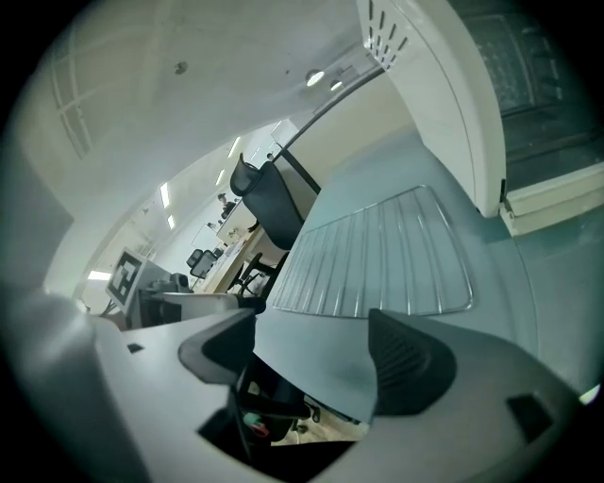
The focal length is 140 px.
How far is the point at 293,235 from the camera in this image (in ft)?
2.902

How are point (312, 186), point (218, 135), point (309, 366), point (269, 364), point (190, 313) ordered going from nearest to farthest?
point (190, 313) → point (309, 366) → point (269, 364) → point (312, 186) → point (218, 135)

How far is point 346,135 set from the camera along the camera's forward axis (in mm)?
550

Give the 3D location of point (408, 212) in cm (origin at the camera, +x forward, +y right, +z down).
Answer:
(19.9, 15.9, -4.3)

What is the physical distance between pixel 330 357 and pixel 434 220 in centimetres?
22.3

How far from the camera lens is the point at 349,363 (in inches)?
4.82

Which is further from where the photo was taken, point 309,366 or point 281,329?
point 281,329

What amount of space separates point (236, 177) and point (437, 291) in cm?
98.4

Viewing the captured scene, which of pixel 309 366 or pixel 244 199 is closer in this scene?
pixel 309 366

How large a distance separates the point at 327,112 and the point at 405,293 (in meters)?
0.713

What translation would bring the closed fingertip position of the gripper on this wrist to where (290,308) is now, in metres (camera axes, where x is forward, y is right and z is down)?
(0.137, -0.026, 0.074)

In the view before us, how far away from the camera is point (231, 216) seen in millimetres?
1363

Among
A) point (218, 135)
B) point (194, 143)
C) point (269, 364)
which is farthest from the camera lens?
point (218, 135)

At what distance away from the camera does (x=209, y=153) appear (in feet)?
6.663

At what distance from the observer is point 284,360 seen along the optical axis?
0.172 meters

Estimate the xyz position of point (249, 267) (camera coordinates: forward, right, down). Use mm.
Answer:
(991, -433, 204)

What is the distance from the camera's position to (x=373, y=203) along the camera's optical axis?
27.7 cm

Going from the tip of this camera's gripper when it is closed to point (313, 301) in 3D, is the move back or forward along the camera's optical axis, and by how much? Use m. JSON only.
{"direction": "forward", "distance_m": 0.113}

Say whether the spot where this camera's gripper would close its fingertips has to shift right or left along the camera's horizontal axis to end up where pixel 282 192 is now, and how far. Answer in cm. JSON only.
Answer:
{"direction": "left", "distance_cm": 12.7}

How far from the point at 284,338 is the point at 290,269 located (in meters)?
0.159

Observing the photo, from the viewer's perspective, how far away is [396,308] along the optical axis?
13.1cm

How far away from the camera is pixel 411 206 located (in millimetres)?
200

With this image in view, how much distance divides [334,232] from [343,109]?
56.3cm

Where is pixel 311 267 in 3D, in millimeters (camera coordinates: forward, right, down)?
(283, 7, 56)

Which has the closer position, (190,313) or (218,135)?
(190,313)

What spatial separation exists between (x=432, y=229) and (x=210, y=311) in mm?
266

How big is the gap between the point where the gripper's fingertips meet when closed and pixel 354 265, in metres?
0.132
